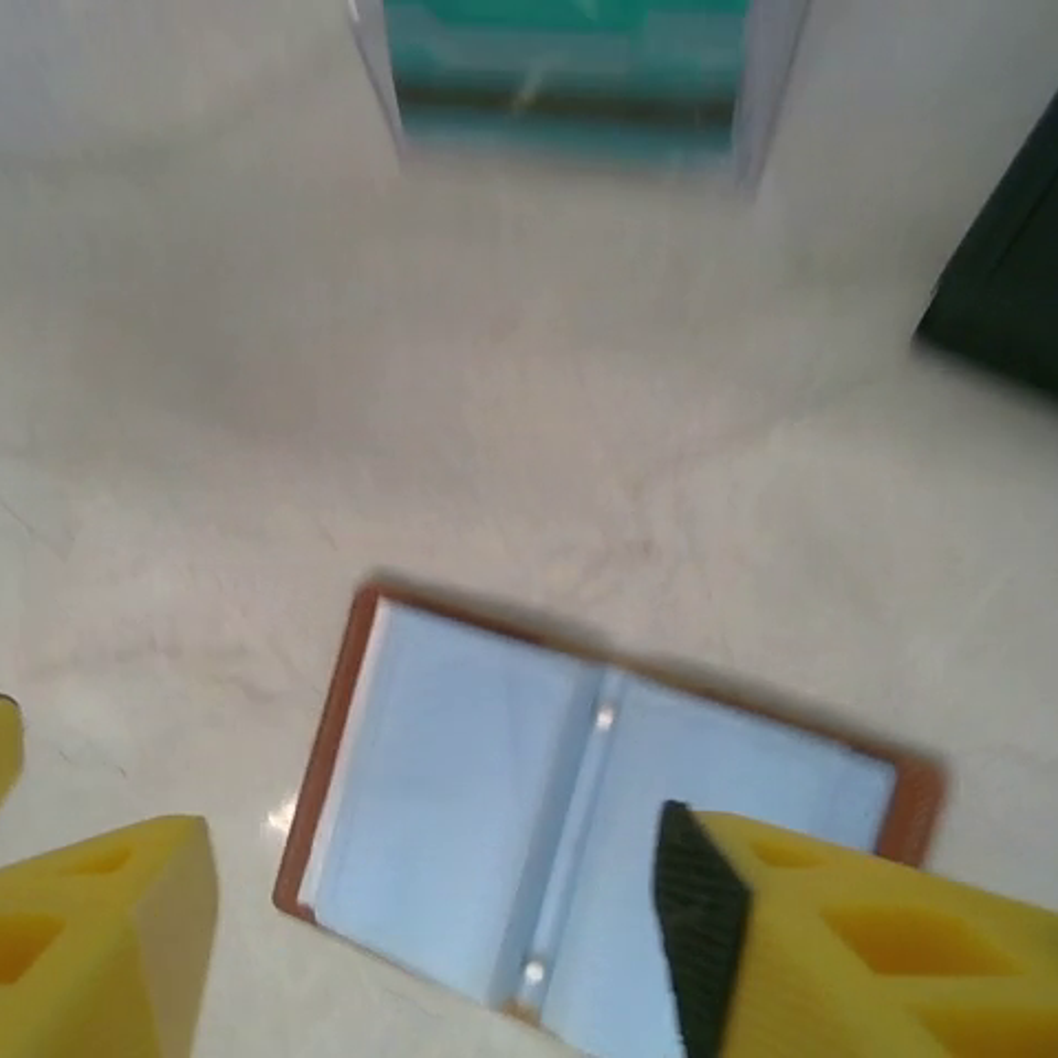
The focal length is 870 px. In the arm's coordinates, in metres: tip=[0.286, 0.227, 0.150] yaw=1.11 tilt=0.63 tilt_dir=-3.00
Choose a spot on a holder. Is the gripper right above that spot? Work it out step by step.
Holder: at (547, 827)
Spot straight below the gripper: (653, 689)
Offset right in the image ~ -0.026 m
Offset up in the image ~ -0.037 m
Image right, in the arm's axes = (cos(yaw), sin(yaw)) = (cos(1.11), sin(1.11)) = (0.445, 0.896)
Image up, in the arm's axes = (-sin(yaw), cos(yaw)) = (-0.896, 0.445)
Move = offset right * image right + offset up * image up = -0.026 * (0.445, 0.896) + (-0.037) * (-0.896, 0.445) = (0.022, -0.040) m
New position = tip + move = (0.286, 0.227) + (0.022, -0.040) = (0.308, 0.187) m
Distance to move = sqrt(0.022**2 + (-0.040)**2) = 0.046 m
Lined up (within 0.02 m)? 0.046 >= 0.02, so no
